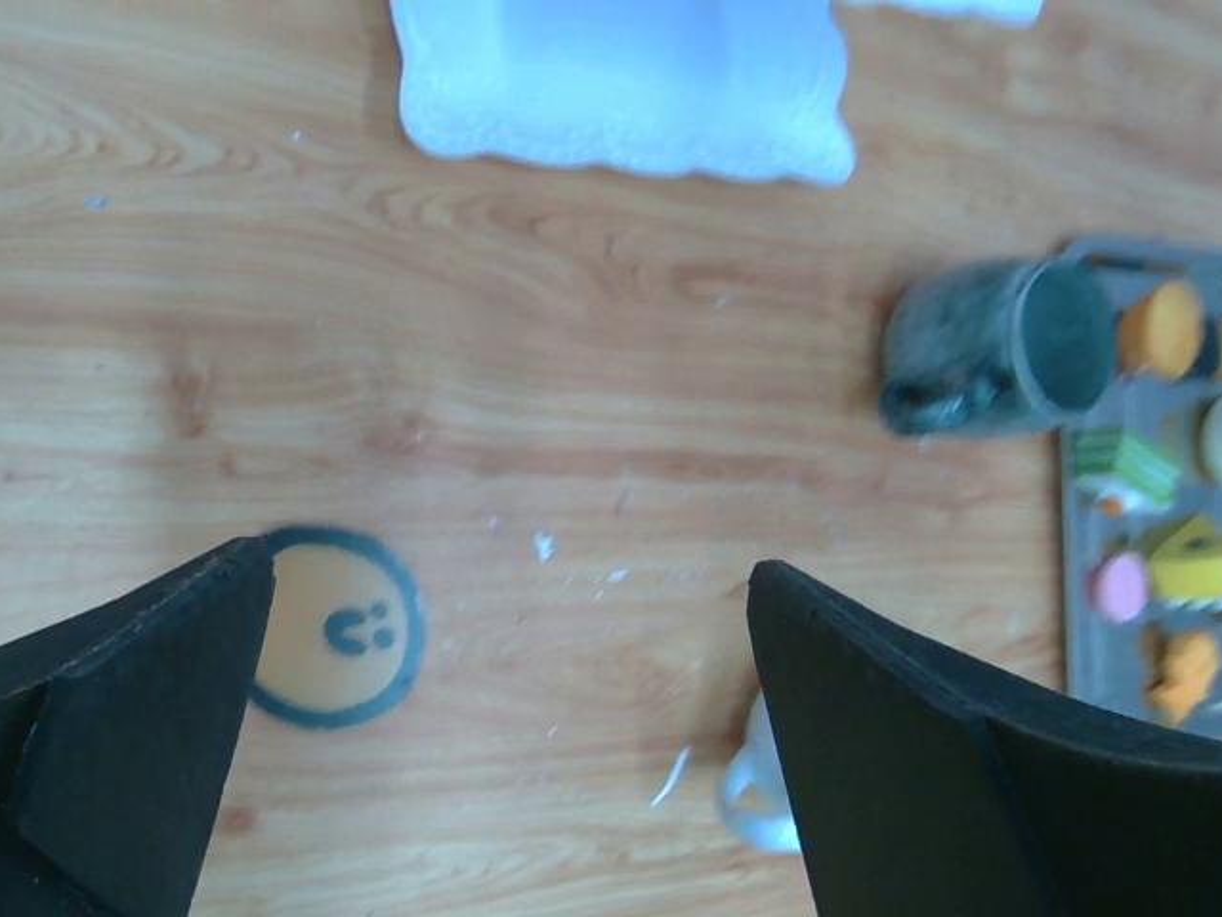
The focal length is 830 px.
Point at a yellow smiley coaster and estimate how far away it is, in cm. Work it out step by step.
Location: (342, 654)
Edges: (333, 726), (350, 530)
Apparent size = sqrt((350 - 333)^2 + (726 - 530)^2) = 197 px
Real size: about 8.2 cm
Distance from the camera = focal length * real size / apparent size = 830 * 8.2 / 197 = 34.5 cm
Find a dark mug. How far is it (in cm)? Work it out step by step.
Location: (999, 335)
Edges: (997, 262), (997, 434)
Apparent size = 434 - 262 = 172 px
Real size: about 8.5 cm
Distance from the camera = focal length * real size / apparent size = 830 * 8.5 / 172 = 41.0 cm
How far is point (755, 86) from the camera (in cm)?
42.5
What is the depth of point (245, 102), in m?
0.333
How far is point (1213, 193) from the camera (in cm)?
60.2
